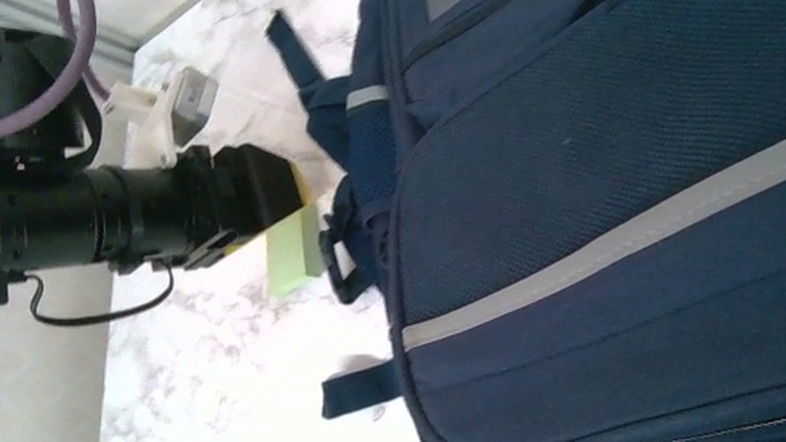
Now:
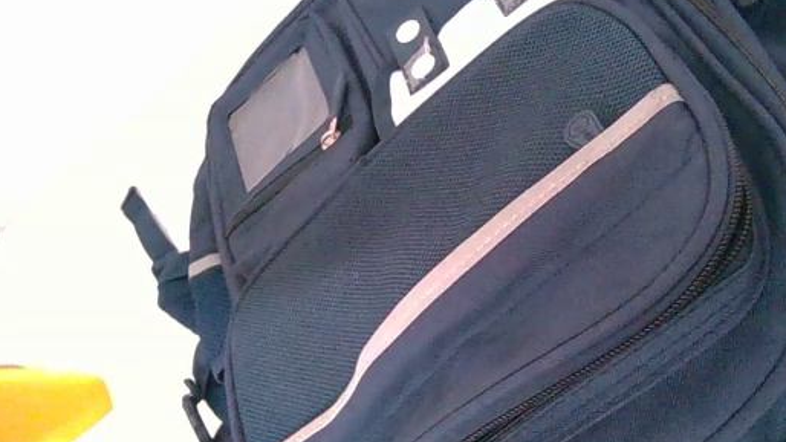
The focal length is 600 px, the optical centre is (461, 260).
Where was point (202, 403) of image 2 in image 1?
[340, 244]
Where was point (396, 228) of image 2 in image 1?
[638, 94]
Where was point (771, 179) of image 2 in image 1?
out of view
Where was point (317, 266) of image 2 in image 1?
[519, 124]
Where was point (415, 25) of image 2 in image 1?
out of view
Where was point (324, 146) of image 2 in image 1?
out of view
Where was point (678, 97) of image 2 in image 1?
out of view
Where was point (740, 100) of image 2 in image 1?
out of view
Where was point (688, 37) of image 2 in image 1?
out of view
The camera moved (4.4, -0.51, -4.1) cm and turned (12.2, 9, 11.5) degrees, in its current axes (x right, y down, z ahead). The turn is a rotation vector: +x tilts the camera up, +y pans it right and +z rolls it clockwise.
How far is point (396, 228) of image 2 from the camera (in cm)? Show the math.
In image 1: (638, 94)
Lens distortion: small
With the camera's turn undone = (638, 94) rotated by (-12.2, -9, -11.5) degrees = (513, 208)
Disparity in x = 513 − 396 = 117 px
Pixels from centre = 513 − 461 = 52 px
Depth = (focal length × move right − pixels from centre × move ahead) / disparity = (600 × 4.4 − 52 × (-4.1)) / 117 = (2640 − (-213.2)) / 117 = 2853.2 / 117 = 24.4 cm
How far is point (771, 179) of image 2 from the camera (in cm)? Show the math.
In image 1: out of view, so can't triangulate
Estimated depth ≈ 17.2 cm
